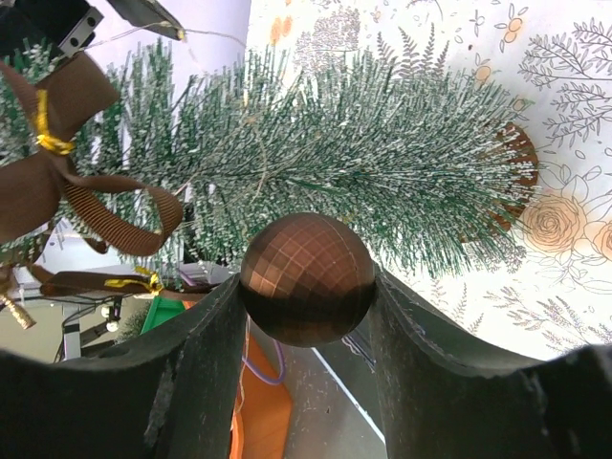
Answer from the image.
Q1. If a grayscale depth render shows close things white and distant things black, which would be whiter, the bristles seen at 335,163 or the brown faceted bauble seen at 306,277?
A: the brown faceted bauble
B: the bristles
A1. A: the brown faceted bauble

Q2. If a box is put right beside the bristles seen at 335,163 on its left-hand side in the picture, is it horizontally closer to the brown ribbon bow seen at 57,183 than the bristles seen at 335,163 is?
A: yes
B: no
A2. A: yes

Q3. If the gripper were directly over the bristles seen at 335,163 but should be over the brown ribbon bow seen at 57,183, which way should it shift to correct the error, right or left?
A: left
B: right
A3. A: left

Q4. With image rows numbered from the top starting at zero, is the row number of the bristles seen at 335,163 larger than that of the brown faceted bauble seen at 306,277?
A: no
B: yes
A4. A: no

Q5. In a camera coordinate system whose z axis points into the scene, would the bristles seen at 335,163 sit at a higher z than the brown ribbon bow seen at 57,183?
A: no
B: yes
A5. B: yes

